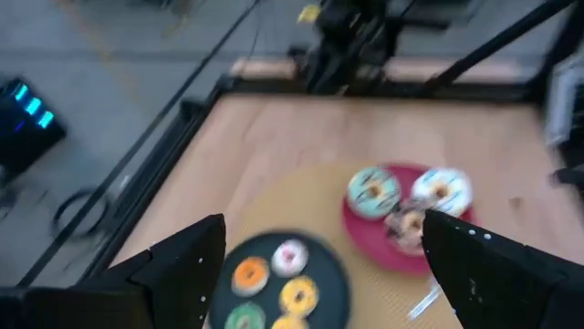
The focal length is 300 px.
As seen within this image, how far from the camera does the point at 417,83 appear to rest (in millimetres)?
693

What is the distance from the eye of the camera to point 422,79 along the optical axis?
698 mm

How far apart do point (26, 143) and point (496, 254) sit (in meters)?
2.81

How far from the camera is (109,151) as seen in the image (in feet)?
6.67

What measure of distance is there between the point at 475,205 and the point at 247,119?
502mm

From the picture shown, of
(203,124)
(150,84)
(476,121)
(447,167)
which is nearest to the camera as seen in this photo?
(447,167)

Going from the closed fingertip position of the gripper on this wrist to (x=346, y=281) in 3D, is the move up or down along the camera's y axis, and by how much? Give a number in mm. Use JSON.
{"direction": "down", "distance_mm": 137}

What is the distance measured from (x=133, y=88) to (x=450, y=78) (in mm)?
2662

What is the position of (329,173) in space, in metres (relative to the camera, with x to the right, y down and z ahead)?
(0.068, 0.011, 0.564)

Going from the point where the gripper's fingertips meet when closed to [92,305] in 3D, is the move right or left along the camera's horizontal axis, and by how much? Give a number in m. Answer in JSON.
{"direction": "left", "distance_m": 0.042}

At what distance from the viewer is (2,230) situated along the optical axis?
166.0 centimetres

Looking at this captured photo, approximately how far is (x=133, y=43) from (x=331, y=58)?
3.47 metres

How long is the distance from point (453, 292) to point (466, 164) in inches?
20.87

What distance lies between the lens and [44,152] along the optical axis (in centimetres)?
217.5

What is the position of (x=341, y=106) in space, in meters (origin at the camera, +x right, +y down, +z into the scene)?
(0.112, -0.145, 0.701)

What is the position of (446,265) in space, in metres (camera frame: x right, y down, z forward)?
(0.047, 0.030, 0.090)

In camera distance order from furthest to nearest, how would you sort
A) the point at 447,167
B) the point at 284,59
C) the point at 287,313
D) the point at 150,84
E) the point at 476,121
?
the point at 150,84, the point at 284,59, the point at 476,121, the point at 447,167, the point at 287,313

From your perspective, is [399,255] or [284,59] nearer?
[399,255]

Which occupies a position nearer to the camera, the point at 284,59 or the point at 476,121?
the point at 476,121

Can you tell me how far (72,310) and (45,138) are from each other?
284.1 cm

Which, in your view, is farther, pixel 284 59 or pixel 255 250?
pixel 284 59

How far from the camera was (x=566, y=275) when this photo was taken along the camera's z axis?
59 mm

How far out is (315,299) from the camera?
1.285 ft

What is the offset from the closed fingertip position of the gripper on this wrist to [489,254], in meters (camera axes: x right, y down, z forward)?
(0.038, 0.003, -0.037)

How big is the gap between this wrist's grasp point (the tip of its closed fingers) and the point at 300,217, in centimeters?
40.2

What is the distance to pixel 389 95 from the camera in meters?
0.69

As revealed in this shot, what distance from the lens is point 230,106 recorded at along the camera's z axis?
75.4 centimetres
